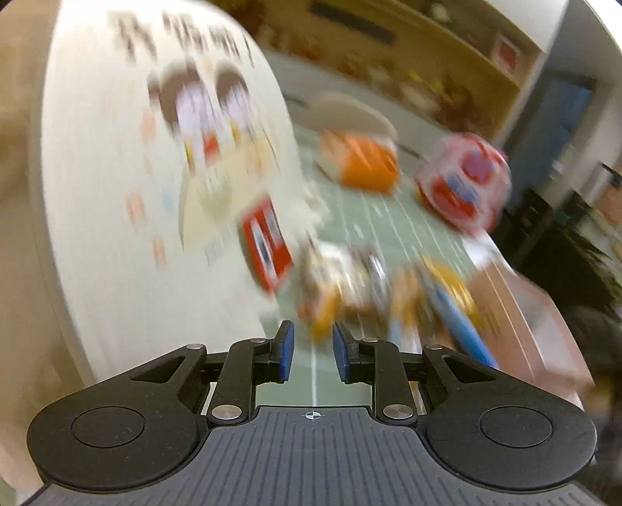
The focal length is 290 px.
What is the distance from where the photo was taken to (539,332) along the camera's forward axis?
1.309 ft

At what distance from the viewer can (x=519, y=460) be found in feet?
0.12

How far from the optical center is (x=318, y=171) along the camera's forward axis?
1.742 ft

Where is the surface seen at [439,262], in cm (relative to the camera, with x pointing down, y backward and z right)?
(0.9, -44.7, 20.8)

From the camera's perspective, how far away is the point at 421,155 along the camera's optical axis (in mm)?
1342

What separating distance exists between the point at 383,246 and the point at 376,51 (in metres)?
1.39

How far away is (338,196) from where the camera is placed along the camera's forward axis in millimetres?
480

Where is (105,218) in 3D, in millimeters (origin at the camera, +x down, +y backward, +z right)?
(-17, -104, -91)

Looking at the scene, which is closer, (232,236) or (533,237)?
(232,236)

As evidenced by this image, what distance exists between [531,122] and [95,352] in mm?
3541

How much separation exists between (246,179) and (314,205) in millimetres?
182

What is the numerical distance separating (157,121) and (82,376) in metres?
0.14

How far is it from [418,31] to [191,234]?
5.516 ft

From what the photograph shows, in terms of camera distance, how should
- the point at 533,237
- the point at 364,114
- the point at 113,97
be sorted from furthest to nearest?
1. the point at 533,237
2. the point at 364,114
3. the point at 113,97

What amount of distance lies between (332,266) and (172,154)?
0.19 metres

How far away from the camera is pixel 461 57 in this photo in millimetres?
1170

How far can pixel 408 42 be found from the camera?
1201 millimetres

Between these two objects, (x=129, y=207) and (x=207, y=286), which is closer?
(x=129, y=207)

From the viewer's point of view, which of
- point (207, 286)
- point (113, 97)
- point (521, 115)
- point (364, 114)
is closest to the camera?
point (113, 97)

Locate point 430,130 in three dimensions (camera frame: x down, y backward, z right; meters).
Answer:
(-0.628, -1.267, 0.590)

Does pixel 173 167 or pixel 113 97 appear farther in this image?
pixel 173 167

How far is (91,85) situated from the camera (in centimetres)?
8.6

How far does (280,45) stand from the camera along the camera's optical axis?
1.22 meters
